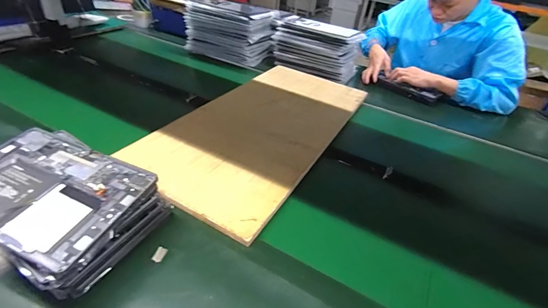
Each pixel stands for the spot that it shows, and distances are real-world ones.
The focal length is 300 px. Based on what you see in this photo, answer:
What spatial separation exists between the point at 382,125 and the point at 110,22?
1.191 meters

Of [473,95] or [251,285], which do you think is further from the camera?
[473,95]

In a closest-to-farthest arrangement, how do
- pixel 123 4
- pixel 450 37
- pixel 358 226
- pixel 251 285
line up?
1. pixel 251 285
2. pixel 358 226
3. pixel 450 37
4. pixel 123 4

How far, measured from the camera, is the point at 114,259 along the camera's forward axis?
417 mm

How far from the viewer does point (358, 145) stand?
0.910m

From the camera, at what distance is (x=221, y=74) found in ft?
3.576

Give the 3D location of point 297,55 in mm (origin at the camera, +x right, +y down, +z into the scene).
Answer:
(88, -366, 1098)

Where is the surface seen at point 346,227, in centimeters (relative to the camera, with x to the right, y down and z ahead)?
(14.6, 14.8, 59.9)

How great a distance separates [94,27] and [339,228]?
1.255 meters

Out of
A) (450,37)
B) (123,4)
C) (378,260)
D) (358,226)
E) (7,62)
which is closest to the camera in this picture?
(378,260)

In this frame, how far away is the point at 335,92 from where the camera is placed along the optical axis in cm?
94.5

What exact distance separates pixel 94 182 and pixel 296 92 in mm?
630

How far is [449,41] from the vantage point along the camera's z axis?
1.118m

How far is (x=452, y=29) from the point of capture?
3.627 ft

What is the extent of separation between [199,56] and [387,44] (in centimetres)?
81.5

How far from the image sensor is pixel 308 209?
64.0cm

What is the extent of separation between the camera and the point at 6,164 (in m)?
0.438

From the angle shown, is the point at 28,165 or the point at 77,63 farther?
the point at 77,63

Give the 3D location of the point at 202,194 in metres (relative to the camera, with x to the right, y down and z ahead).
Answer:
(-0.130, 0.074, 0.539)

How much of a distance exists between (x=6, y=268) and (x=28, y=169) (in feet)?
0.465

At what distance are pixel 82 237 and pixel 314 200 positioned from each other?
0.430 m

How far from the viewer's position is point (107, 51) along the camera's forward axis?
123.1 centimetres

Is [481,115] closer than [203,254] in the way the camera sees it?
No
